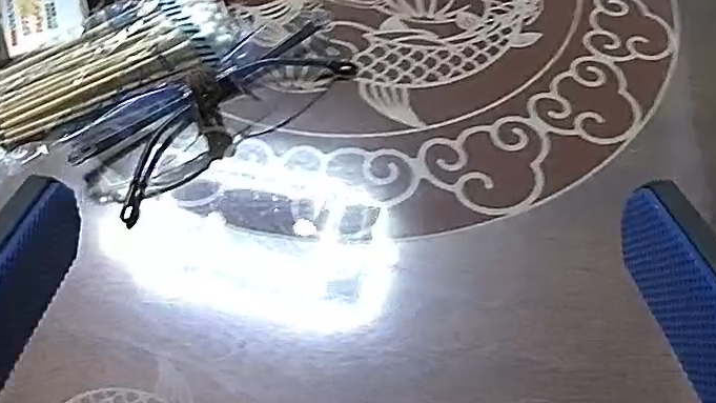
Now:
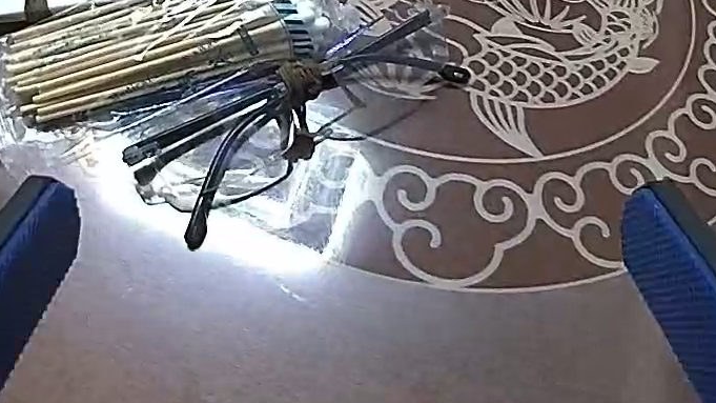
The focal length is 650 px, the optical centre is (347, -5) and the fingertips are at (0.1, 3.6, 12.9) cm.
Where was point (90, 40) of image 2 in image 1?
[42, 75]
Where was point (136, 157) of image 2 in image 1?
[84, 164]
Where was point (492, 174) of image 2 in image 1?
[379, 145]
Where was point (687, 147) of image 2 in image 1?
[571, 104]
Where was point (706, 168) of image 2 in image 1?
[592, 120]
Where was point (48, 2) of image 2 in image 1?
[10, 52]
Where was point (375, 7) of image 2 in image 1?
[278, 24]
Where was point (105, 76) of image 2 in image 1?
[54, 101]
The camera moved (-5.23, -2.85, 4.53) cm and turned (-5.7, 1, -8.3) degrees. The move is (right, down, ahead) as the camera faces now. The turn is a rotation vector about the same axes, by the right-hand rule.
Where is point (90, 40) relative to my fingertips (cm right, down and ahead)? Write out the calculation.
In image 1: (42, 75)
Lens distortion: significant, but it mostly cancels in the depth
With the camera's turn undone = (42, 75) rotated by (5.7, -1, 8.3) degrees = (26, -35)
Shift in y = -35 - 40 = -75 px
Pixels from centre = -35 - (-5) = -30 px
Depth = (focal length * move down - pixels from centre * move ahead) / shift = (650 * (-2.85) - (-30) * 4.53) / (-75) = (-1852.5 - (-135.9)) / (-75) = -1716.6 / (-75) = 22.9 cm
Right of the camera ≈ -9.6 cm
Down from the camera ≈ 1.7 cm
Offset = (right, down, depth) - fingertips = (-9.6, 1.7, 22.9) - (0.1, 3.6, 12.9) = (-9.7, -1.9, 10.0) cm
Would closing now pinch that exact spot? no
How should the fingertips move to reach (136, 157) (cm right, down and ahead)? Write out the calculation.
In image 1: (84, 164)
Lens distortion: significant, but it mostly cancels in the depth
With the camera's turn undone = (84, 164) rotated by (5.7, -1, 8.3) degrees = (59, 58)
Shift in y = 58 - 157 = -99 px
Pixels from centre = 58 - (-5) = 63 px
Depth = (focal length * move down - pixels from centre * move ahead) / shift = (650 * (-2.85) - 63 * 4.53) / (-99) = (-1852.5 - 285.39) / (-99) = -2137.89 / (-99) = 21.6 cm
Right of the camera ≈ -7.5 cm
Down from the camera ≈ 5.7 cm
Offset = (right, down, depth) - fingertips = (-7.5, 5.7, 21.6) - (0.1, 3.6, 12.9) = (-7.6, 2.1, 8.7) cm
Would closing now pinch that exact spot? no
